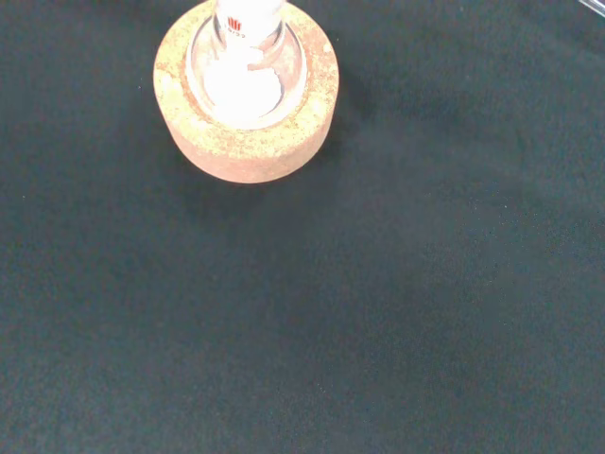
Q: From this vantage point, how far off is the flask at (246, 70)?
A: Maybe 22.8 cm.
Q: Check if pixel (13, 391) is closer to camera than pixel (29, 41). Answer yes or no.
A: Yes.
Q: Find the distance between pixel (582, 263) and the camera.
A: Depth: 26.4 cm.
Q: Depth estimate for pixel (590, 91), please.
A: 28.6 cm from the camera.
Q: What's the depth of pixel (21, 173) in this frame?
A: I'd say 25.6 cm.
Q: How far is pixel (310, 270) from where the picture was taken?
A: I'd estimate 25.4 cm.
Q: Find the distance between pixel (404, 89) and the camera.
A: About 28.0 cm.
